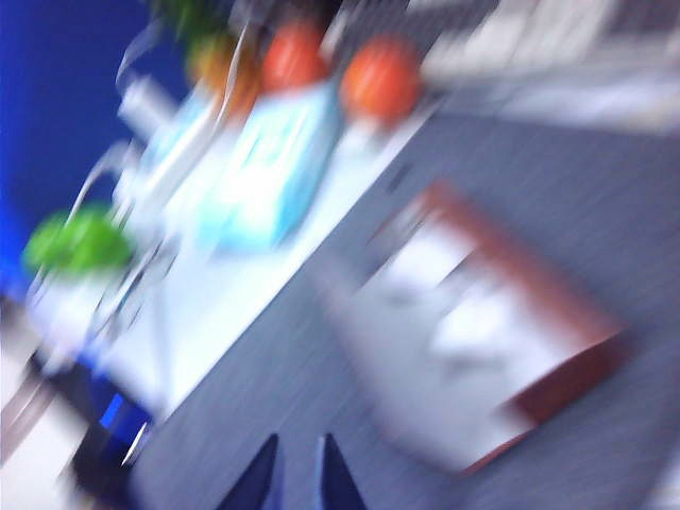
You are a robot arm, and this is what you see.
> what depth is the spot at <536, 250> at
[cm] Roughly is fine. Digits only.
29
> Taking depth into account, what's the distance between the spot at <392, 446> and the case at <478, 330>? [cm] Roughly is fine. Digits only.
8
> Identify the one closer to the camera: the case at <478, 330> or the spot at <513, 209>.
case at <478, 330>
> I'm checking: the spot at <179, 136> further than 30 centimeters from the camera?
yes
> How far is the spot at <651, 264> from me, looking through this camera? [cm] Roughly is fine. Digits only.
25
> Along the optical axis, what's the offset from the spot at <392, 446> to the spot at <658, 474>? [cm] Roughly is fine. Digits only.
-7
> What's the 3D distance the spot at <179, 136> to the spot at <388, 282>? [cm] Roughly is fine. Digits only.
49
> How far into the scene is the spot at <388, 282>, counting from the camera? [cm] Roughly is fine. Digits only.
34
